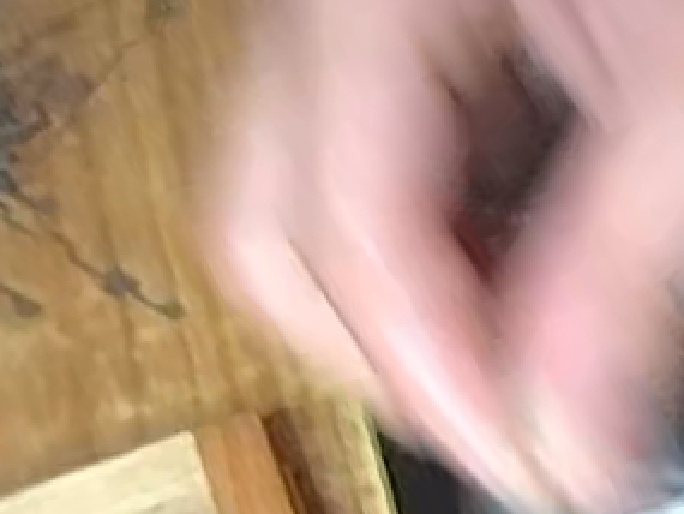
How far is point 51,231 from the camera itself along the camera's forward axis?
334 mm

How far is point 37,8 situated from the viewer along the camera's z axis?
38.1 centimetres

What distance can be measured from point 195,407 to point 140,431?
12 millimetres

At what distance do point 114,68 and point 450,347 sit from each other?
19.5 centimetres

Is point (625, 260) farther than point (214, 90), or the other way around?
point (214, 90)

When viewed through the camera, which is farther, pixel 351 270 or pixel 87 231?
pixel 87 231

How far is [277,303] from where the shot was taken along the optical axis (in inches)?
8.07

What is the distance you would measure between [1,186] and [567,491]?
190 mm

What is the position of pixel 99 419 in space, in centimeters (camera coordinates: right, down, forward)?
(-4.8, 3.2, 30.3)

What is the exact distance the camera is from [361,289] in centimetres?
19.5

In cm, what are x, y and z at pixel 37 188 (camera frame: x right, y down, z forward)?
(-6.8, -1.6, 34.1)

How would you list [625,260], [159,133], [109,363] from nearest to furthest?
[625,260], [109,363], [159,133]

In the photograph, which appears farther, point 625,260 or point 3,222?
point 3,222

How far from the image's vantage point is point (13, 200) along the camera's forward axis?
34.1 cm

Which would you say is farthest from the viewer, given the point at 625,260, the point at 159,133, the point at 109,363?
the point at 159,133

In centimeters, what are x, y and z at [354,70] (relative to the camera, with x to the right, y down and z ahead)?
(0.2, -2.4, 19.3)

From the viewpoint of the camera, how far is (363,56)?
0.630ft

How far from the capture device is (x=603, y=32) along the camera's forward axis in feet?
0.633

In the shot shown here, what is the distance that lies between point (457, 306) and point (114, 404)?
13.0 centimetres

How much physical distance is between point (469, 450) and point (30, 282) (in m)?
0.158

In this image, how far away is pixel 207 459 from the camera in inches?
10.34

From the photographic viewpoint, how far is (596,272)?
7.56 inches

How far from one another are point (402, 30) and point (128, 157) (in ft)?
0.532
